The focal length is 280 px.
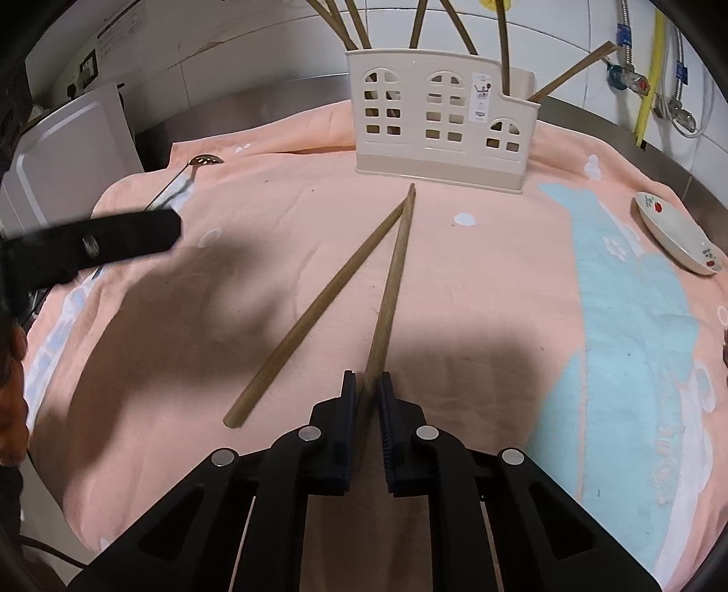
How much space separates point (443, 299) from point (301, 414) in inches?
4.01

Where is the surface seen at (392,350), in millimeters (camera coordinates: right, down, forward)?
(15, 21, 141)

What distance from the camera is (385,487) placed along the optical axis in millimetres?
98

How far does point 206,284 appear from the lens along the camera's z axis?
0.602 ft

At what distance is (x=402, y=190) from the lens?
0.254 m

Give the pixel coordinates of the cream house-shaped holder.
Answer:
[443,120]

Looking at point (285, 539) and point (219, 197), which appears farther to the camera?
point (219, 197)

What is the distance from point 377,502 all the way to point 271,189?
0.961 ft

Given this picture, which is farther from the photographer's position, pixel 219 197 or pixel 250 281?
pixel 219 197

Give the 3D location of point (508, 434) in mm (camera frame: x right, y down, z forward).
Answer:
(67, 57, 107)

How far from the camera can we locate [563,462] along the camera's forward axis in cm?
9.3

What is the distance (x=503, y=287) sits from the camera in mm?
166

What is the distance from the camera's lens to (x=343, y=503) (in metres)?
0.094

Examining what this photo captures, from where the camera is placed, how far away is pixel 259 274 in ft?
0.608

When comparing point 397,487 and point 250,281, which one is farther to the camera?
point 250,281

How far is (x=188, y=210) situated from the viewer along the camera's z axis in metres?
0.271

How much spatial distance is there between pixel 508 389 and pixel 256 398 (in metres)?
0.125

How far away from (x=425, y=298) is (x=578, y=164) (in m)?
0.376
